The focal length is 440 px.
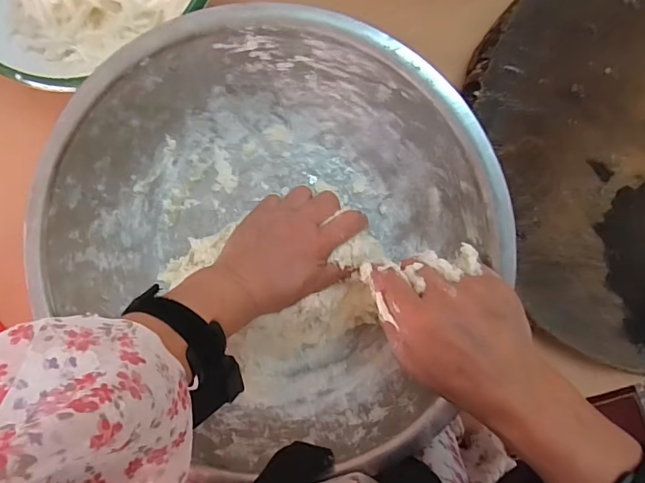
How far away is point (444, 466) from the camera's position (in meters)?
0.31

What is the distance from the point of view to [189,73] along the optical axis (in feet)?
1.10

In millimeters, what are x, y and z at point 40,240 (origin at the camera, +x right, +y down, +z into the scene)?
(-213, -1, 317)

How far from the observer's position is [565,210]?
1.179ft

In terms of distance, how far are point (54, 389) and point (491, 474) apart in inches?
12.37

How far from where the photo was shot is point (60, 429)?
0.477 feet

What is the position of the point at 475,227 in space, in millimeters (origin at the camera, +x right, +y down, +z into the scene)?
(107, -9, 321)

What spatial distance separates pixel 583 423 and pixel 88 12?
0.43m

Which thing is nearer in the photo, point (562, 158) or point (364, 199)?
point (562, 158)

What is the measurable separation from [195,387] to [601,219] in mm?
327

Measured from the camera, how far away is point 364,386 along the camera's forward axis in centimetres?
38.4

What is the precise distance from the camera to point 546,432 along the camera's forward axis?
252mm

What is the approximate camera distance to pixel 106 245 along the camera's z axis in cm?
37.4

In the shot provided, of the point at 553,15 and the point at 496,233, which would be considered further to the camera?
the point at 553,15

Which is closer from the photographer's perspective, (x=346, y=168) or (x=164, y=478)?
(x=164, y=478)

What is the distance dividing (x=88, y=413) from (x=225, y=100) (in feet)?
0.95

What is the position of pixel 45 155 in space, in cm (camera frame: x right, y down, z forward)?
(-20.3, -6.3, 30.8)

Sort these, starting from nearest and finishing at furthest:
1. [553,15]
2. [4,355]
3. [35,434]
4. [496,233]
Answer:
1. [35,434]
2. [4,355]
3. [496,233]
4. [553,15]

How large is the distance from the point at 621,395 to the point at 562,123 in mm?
516

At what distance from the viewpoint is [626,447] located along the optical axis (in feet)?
0.81

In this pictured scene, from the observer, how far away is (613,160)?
1.152 ft

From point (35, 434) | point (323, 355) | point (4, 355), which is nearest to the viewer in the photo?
point (35, 434)

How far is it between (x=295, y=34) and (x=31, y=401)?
0.26 meters
